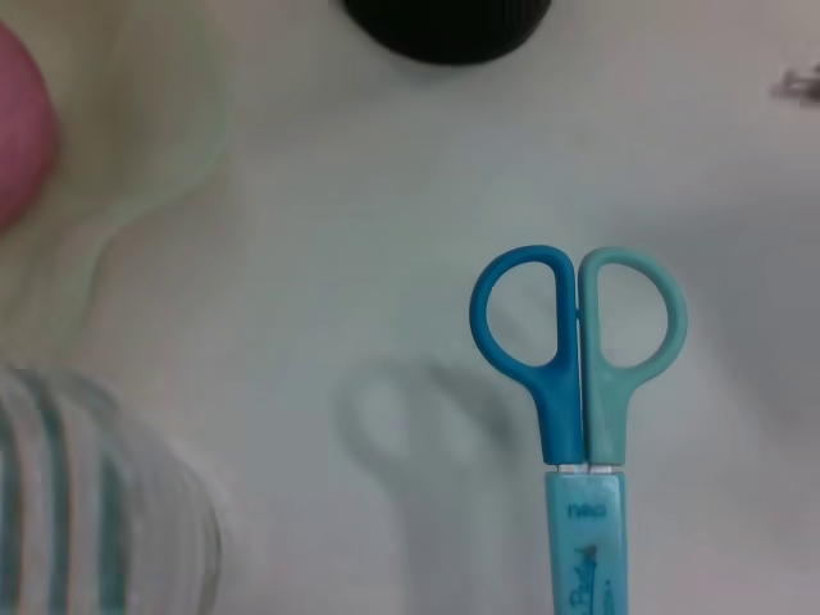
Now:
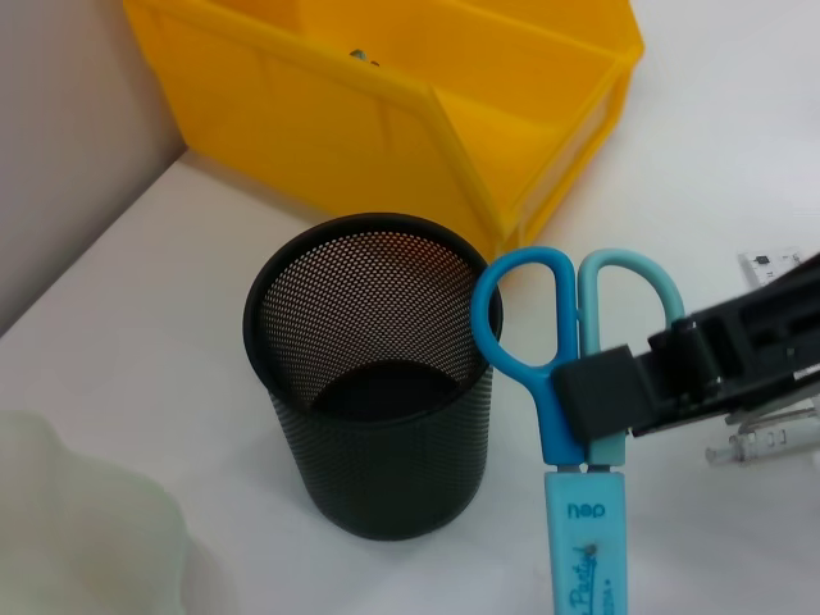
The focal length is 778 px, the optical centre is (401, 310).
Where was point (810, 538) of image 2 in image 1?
out of view
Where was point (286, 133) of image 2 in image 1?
out of view
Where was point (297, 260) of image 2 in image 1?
out of view
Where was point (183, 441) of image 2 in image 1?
out of view
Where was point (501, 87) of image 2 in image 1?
out of view
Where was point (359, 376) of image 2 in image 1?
out of view
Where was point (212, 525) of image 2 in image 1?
out of view
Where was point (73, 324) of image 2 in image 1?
out of view
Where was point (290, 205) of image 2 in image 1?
out of view
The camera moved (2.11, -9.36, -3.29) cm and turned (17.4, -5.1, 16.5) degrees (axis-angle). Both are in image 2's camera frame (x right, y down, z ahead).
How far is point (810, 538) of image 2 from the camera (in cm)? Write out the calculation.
Match in image 1: out of view, so can't triangulate
Estimated depth ~ 29.8 cm
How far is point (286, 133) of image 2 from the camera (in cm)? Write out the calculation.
Match in image 1: out of view, so can't triangulate
Estimated depth ~ 36.3 cm
